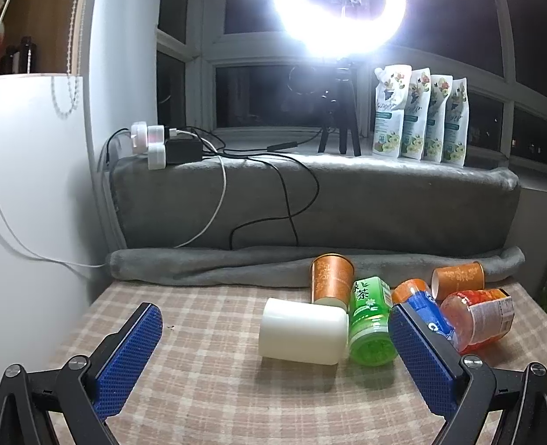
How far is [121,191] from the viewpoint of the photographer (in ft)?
1.486

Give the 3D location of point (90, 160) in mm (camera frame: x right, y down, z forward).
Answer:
(-363, -124, 439)

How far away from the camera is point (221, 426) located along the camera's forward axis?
0.216 m

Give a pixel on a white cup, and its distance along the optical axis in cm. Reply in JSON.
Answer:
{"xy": [303, 337], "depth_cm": 27.6}

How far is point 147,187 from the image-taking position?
1.471ft

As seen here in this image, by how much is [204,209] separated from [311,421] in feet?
1.196

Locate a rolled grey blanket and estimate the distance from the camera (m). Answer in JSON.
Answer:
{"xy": [211, 262], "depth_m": 0.448}

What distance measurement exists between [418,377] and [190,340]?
324 mm

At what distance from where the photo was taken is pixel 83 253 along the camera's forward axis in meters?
0.430

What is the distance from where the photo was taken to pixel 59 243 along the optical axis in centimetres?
36.1

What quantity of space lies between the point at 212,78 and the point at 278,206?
0.911 m

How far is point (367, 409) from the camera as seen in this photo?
0.230 metres

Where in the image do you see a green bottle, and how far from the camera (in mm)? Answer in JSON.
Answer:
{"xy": [369, 321], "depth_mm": 285}

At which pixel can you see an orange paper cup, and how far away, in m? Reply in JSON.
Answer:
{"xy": [329, 284], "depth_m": 0.365}

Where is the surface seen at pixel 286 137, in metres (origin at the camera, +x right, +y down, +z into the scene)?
(0.057, -0.379, 1.174)

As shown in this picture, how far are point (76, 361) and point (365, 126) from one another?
1.268 m

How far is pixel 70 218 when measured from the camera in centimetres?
39.2

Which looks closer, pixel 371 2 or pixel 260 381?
pixel 260 381

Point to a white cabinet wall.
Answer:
(12, 217)

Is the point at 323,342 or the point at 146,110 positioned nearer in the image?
the point at 323,342

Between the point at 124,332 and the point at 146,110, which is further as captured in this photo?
the point at 146,110

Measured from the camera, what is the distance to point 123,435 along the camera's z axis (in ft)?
0.602
